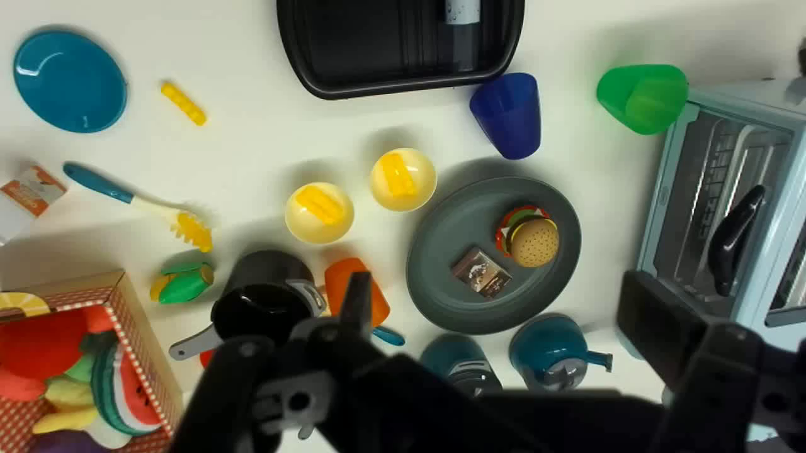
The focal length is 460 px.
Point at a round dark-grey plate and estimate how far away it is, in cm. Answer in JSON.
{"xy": [457, 227], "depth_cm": 62.9}
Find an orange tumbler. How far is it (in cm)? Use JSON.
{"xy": [340, 271], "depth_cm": 59.2}
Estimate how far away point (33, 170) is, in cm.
48.2
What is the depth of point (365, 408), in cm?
9.6
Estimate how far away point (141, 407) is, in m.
0.551
